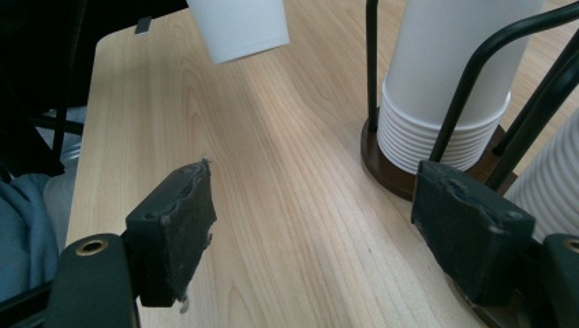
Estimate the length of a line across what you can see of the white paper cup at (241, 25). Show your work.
True size ≈ 5.4 cm
Edges: (200, 32), (284, 18)
Apparent size = √((284 − 200)² + (32 − 18)²) = 85 px
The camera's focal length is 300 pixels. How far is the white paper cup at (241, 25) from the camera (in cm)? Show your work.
Distance = focal length × true size / apparent size = 300 × 5.4 / 85 = 19.1 cm
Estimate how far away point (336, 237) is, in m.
0.207
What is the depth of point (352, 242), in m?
0.203
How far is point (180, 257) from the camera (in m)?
0.075
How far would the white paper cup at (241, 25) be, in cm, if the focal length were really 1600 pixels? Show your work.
Distance = focal length × true size / apparent size = 1600 × 5.4 / 85 = 101.6 cm
